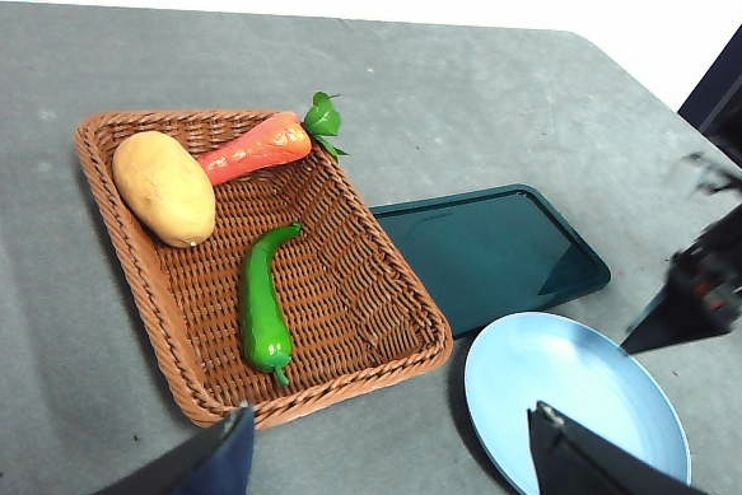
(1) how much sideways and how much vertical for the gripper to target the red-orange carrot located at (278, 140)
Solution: 98mm to the left, then 32mm up.
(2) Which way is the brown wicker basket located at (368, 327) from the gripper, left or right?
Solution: Left.
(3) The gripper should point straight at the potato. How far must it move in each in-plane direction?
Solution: 164mm to the left, then 9mm up.
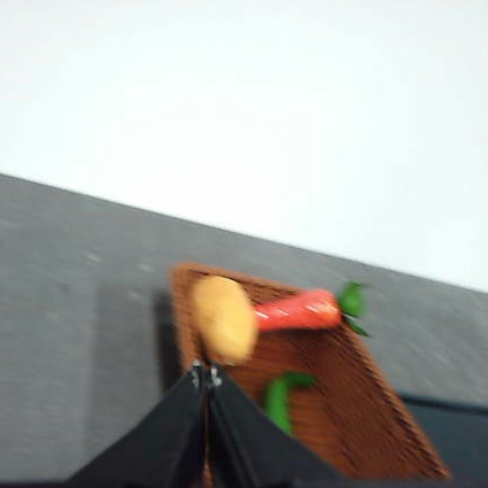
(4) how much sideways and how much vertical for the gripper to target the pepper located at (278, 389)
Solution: 62mm to the right, then 179mm down.
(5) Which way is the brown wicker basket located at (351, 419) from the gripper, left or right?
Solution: Right.
